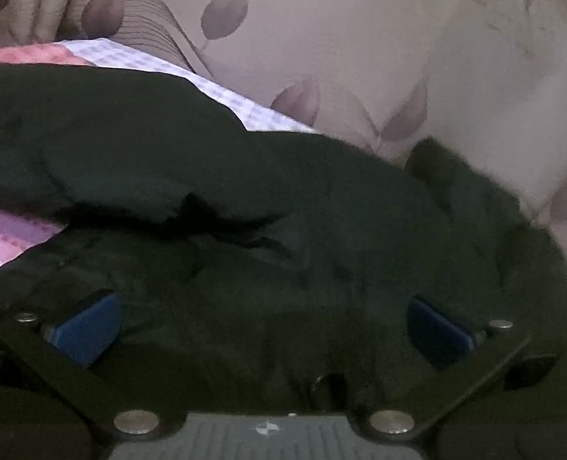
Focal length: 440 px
the spot at pixel (172, 103) depth estimate ... 25.1 centimeters
the spot at pixel (118, 191) depth ... 18.4 centimeters
the large black jacket seen at (213, 199) compared to the spot at pixel (483, 428), nearer ... The spot at pixel (483, 428)
the spot at pixel (497, 172) camera range ... 49.2 centimeters
farthest of the spot at pixel (430, 118) and the spot at pixel (248, 233) ... The spot at pixel (430, 118)
point-to-point distance the spot at pixel (248, 233)–the large black jacket seen at (213, 199) ... 2.7 centimeters
